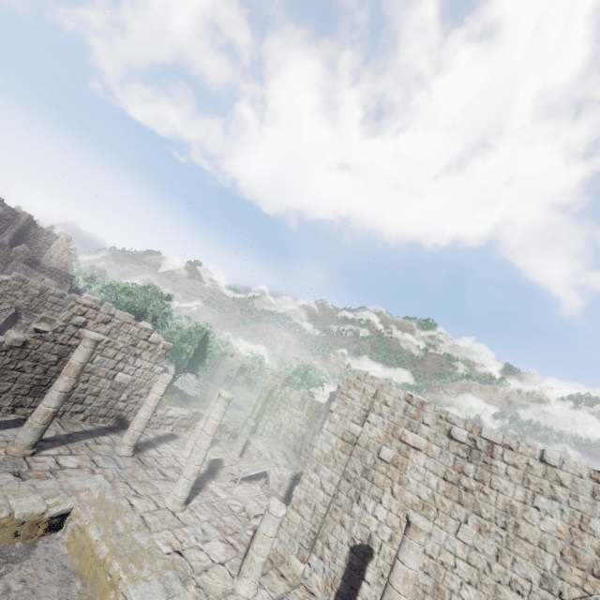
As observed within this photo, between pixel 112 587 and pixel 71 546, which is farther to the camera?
pixel 71 546

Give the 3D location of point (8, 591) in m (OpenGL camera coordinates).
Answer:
(-5.51, -5.51, -5.68)

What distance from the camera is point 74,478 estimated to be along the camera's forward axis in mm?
8664

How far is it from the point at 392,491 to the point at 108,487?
8.76m

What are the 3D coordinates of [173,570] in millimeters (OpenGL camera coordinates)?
(-2980, -6392, -7090)

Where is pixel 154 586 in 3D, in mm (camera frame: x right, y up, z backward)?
(-3119, -6127, -6418)

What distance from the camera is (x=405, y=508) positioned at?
9453 millimetres

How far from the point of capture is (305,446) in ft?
69.8

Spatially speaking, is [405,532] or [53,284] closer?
[405,532]

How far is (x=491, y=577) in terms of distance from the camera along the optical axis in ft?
26.3

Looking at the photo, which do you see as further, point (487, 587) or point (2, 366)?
point (2, 366)

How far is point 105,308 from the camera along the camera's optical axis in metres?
12.5

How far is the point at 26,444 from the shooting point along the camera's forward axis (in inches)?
359

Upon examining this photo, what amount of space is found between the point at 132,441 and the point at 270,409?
12.5 meters

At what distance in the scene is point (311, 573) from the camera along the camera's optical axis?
9.91 meters

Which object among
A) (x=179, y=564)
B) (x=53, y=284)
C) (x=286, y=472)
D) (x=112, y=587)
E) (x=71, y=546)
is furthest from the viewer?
(x=53, y=284)

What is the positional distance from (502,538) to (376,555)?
142 inches

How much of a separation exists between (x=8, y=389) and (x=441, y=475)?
1498 cm

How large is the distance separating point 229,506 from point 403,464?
7.06m

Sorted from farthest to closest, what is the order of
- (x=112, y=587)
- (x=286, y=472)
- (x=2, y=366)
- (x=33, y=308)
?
(x=33, y=308) → (x=286, y=472) → (x=2, y=366) → (x=112, y=587)

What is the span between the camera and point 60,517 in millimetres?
7520

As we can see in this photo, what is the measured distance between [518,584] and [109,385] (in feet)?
51.5

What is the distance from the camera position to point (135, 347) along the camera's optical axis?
45.9 feet
